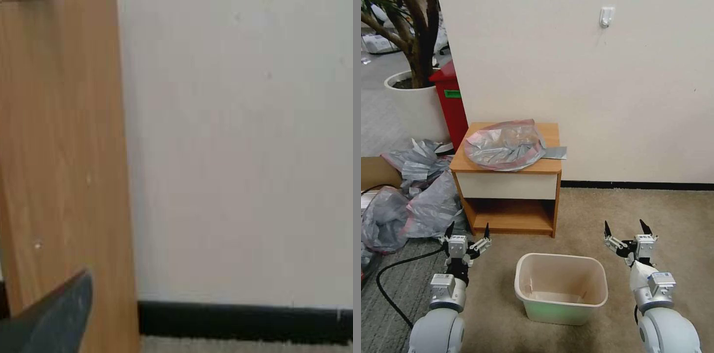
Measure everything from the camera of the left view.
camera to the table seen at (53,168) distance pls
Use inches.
Its depth is about 16.4 inches.
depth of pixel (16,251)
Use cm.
Roughly 35.2 centimeters.
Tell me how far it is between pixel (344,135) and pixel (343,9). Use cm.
Straight line: 14.5 centimeters.
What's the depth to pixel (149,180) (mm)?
Estimated at 729 millimeters.
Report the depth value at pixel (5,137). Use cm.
It's 33.8 centimeters away.
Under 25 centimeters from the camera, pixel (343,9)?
Nope.
